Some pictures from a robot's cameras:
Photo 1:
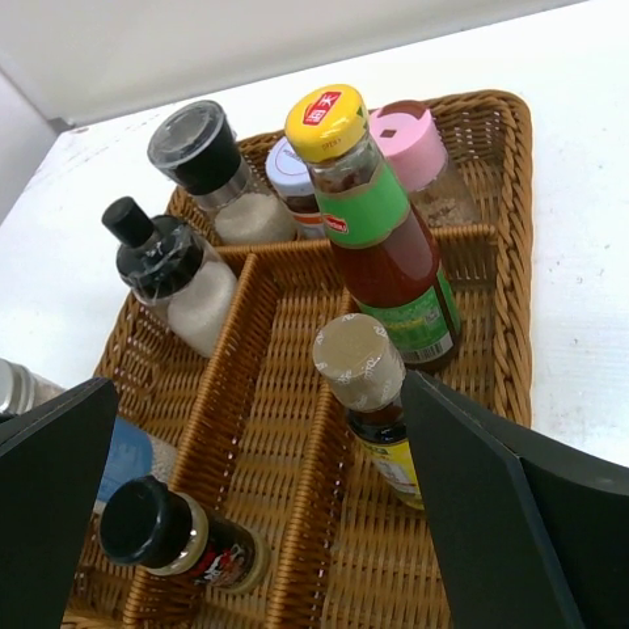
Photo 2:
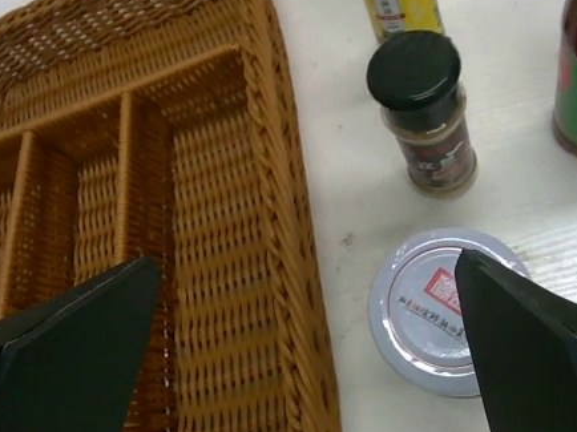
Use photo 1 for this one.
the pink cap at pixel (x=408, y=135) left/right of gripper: right
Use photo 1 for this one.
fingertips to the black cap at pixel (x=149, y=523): 13.0 centimeters
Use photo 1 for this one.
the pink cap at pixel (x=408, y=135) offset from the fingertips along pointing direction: 18.6 centimeters
